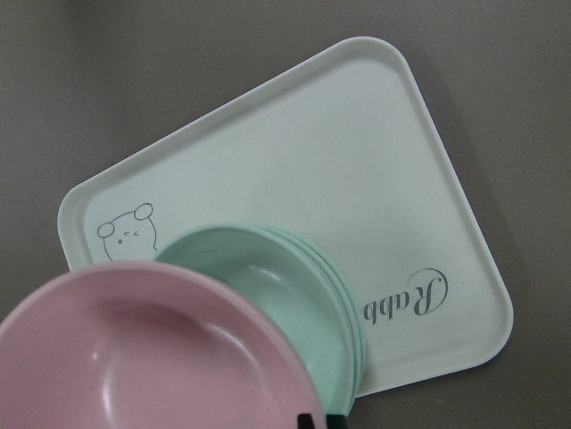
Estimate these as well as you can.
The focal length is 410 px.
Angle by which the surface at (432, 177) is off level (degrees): 2°
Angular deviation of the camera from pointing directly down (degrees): 19°
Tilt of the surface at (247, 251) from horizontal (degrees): 24°
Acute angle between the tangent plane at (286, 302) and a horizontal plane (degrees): 6°
